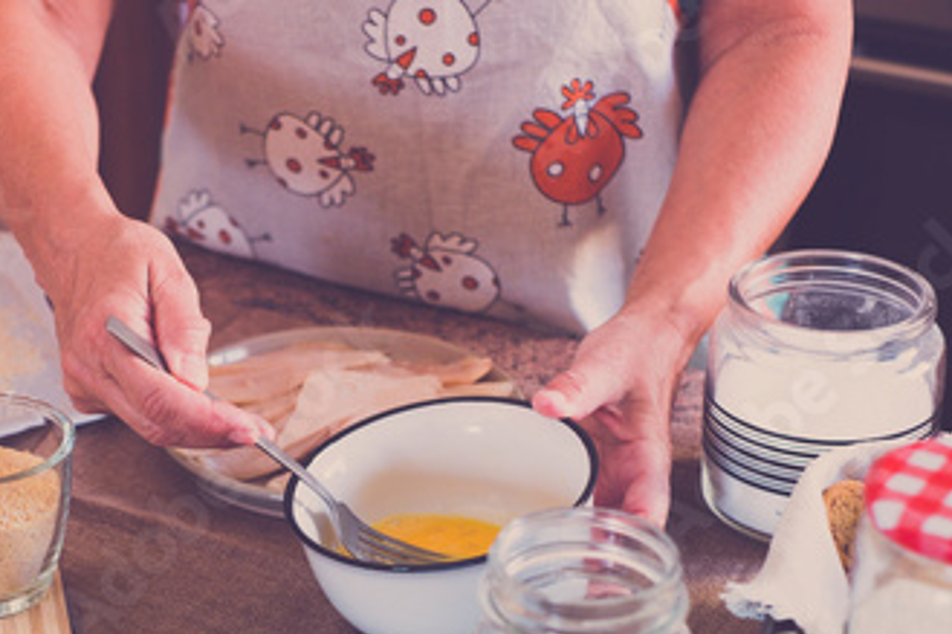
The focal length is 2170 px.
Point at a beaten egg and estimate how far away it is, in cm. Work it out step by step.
Location: (441, 534)
Edge pixels: (377, 522), (496, 537)
Span in the image = √((496 - 377)² + (537 - 522)²) = 120 px
True span ≈ 5.1 cm
Depth = focal length · true span / span in the image = 2170 · 5.1 / 120 = 92.2 cm
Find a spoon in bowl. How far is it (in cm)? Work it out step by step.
Location: (337, 510)
Edge pixels: (108, 319), (432, 563)
Span in the image = √((432 - 108)² + (563 - 319)²) = 406 px
True span ≈ 17.1 cm
Depth = focal length · true span / span in the image = 2170 · 17.1 / 406 = 91.4 cm
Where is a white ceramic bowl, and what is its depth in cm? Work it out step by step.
Location: (435, 482)
Edge pixels: (322, 589), (562, 421)
Span in the image = √((562 - 322)² + (589 - 421)²) = 293 px
True span ≈ 12.8 cm
Depth = focal length · true span / span in the image = 2170 · 12.8 / 293 = 94.8 cm
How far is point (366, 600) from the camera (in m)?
0.881
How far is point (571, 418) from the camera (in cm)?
91.8
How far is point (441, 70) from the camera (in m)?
1.119
